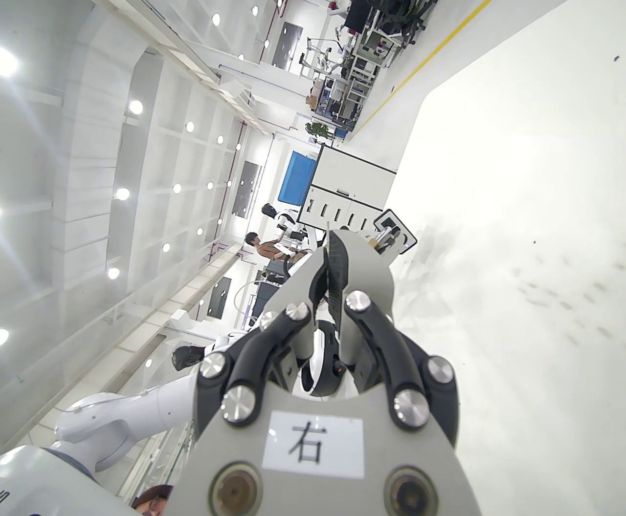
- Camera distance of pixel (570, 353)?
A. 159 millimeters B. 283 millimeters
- A
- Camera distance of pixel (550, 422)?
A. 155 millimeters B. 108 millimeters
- A
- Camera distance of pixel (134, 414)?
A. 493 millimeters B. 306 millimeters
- A
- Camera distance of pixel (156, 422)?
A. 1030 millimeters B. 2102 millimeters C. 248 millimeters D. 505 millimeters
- D
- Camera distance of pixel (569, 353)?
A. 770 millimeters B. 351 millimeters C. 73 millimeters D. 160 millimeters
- D
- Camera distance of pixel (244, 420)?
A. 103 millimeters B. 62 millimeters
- B
